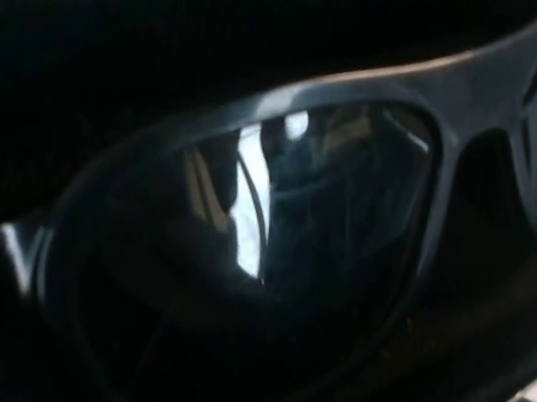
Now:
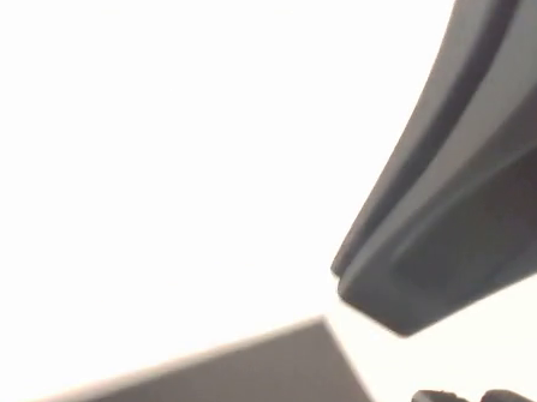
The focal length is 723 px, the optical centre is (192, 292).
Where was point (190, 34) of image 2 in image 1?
out of view
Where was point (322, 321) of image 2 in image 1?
out of view
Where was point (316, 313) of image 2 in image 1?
out of view
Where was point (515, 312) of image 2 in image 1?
out of view
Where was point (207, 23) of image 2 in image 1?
out of view
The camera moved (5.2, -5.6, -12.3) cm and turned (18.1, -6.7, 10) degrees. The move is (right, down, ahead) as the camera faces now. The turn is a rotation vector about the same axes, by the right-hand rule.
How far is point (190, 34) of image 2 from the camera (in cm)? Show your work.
Match in image 1: out of view, so can't triangulate
Depth ~ 40.5 cm
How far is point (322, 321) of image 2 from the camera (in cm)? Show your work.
Match in image 1: out of view, so can't triangulate
Depth ~ 32.3 cm
